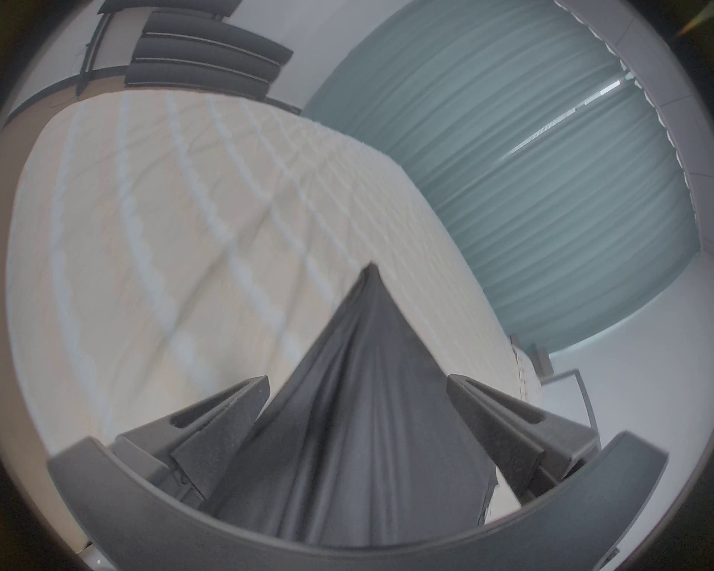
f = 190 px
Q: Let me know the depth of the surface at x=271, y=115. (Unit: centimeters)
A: about 31.4 cm
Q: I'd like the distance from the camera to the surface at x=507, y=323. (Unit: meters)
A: about 1.372 m
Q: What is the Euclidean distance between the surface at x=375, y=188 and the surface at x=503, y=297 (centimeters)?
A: about 143.1 cm
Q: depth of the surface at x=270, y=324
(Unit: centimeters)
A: about 16.1 cm
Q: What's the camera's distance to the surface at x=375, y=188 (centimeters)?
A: about 51.3 cm
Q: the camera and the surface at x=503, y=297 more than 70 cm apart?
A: yep
